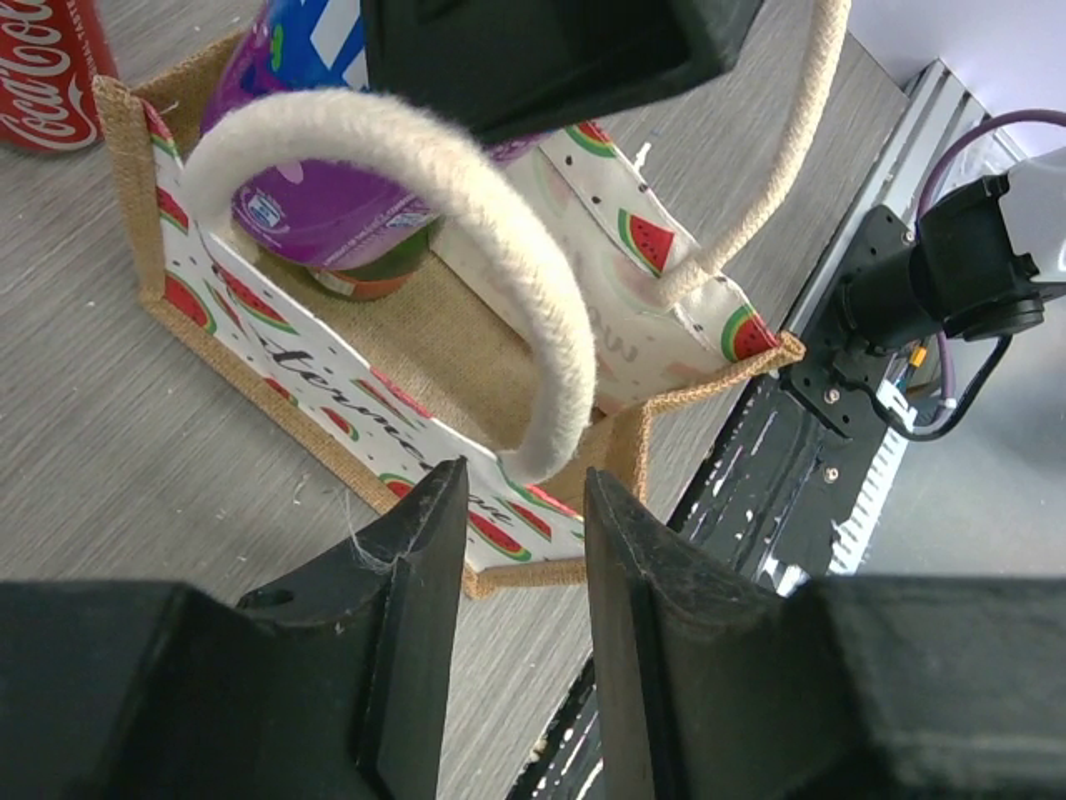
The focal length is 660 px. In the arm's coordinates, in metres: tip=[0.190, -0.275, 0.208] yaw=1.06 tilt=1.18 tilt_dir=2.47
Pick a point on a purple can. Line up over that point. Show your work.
Purple can: at (327, 215)
Spot straight below the gripper: (382, 534)
Gap right in the image ≈ -0.047 m
Gap up in the image ≈ 0.070 m
Image right, in the arm's axes = (cos(yaw), sin(yaw)) = (cos(1.06), sin(1.06)) = (0.489, 0.872)
Image up, in the arm's axes = (-sin(yaw), cos(yaw)) = (-0.872, 0.489)
Move = gap right · image right + gap up · image up = -0.047 · (0.489, 0.872) + 0.070 · (-0.872, 0.489) = (-0.084, -0.007) m
Target = tip + move = (0.190, -0.275) + (-0.084, -0.007) = (0.106, -0.282) m
Distance to move = √((-0.084)² + (-0.007)²) = 0.084 m
Lined up already (within 0.02 m)? 0.084 ≥ 0.02, so no
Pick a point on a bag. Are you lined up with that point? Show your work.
Bag: at (393, 390)
Spot straight below the gripper: (382, 534)
Gap right in the image ≈ -0.020 m
Gap up in the image ≈ 0.036 m
Image right, in the arm's axes = (cos(yaw), sin(yaw)) = (cos(1.06), sin(1.06)) = (0.489, 0.872)
Image up, in the arm's axes = (-sin(yaw), cos(yaw)) = (-0.872, 0.489)
Move = gap right · image right + gap up · image up = -0.020 · (0.489, 0.872) + 0.036 · (-0.872, 0.489) = (-0.041, 0.000) m
Target = tip + move = (0.190, -0.275) + (-0.041, 0.000) = (0.149, -0.275) m
Distance to move = √((-0.041)² + 0.000²) = 0.041 m
Lined up (within 0.02 m)? 0.041 ≥ 0.02, so no
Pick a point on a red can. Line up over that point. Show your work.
Red can: at (54, 45)
Spot straight below the gripper: (382, 534)
Gap right in the image ≈ -0.150 m
Gap up in the image ≈ 0.173 m
Image right, in the arm's axes = (cos(yaw), sin(yaw)) = (cos(1.06), sin(1.06)) = (0.489, 0.872)
Image up, in the arm's axes = (-sin(yaw), cos(yaw)) = (-0.872, 0.489)
Move = gap right · image right + gap up · image up = -0.150 · (0.489, 0.872) + 0.173 · (-0.872, 0.489) = (-0.224, -0.046) m
Target = tip + move = (0.190, -0.275) + (-0.224, -0.046) = (-0.034, -0.321) m
Distance to move = √((-0.224)² + (-0.046)²) = 0.229 m
Lined up already (within 0.02 m)? 0.229 ≥ 0.02, so no
